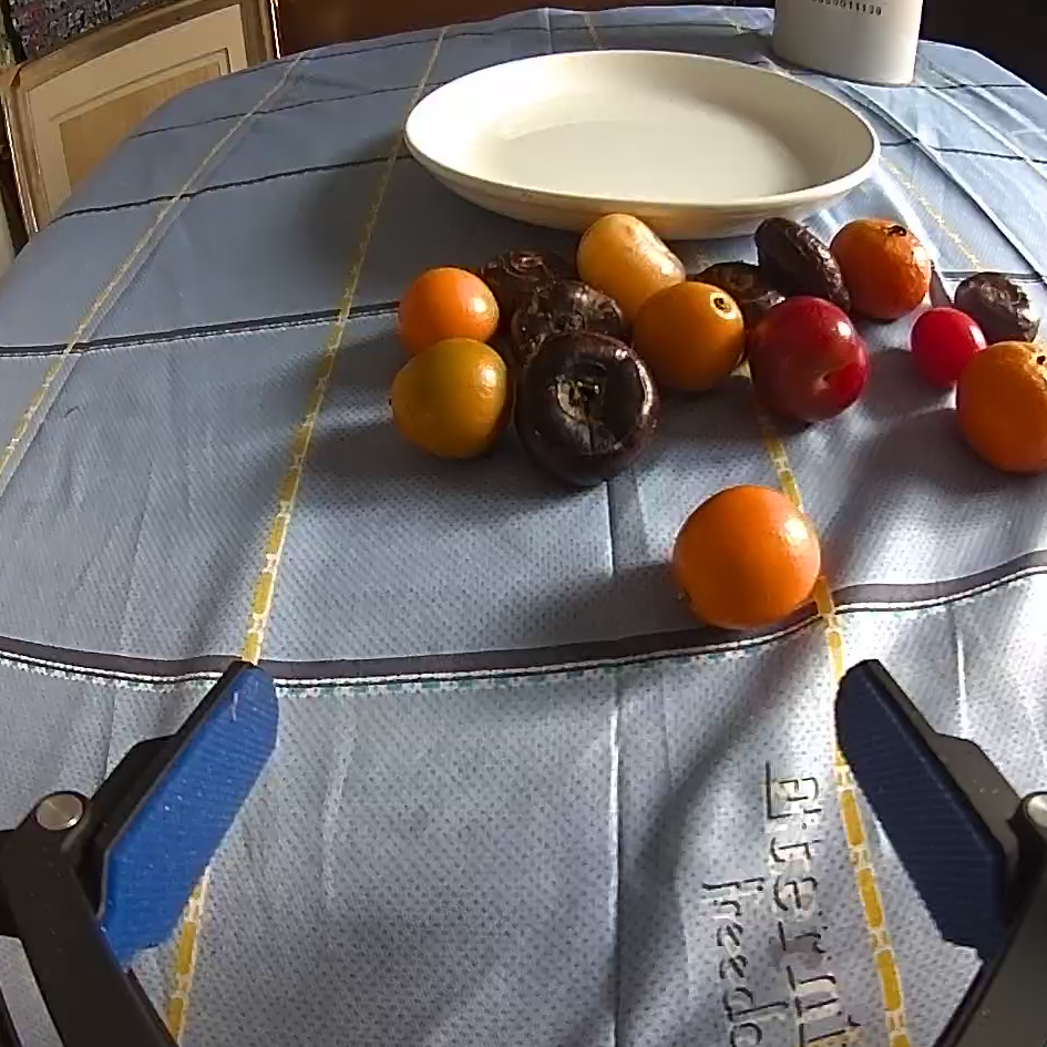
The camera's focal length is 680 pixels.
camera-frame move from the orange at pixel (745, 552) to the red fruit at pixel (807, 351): 3 centimeters to the right, 6 centimeters up and 5 centimeters forward
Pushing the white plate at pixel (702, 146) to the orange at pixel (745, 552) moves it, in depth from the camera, closer
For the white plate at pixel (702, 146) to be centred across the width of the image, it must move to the left.
